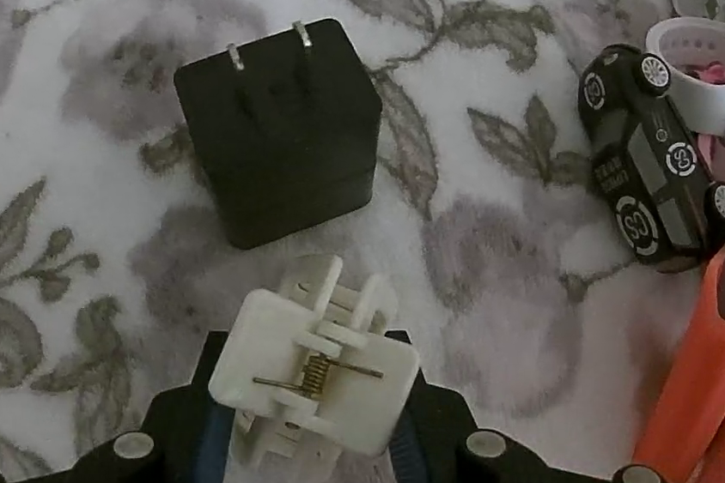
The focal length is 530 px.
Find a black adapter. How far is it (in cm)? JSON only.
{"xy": [283, 116], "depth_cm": 10.2}
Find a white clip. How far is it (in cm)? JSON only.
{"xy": [315, 383], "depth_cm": 9.6}
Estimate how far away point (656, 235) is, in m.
0.127
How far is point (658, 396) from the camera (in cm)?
13.2
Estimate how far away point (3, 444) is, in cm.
12.8
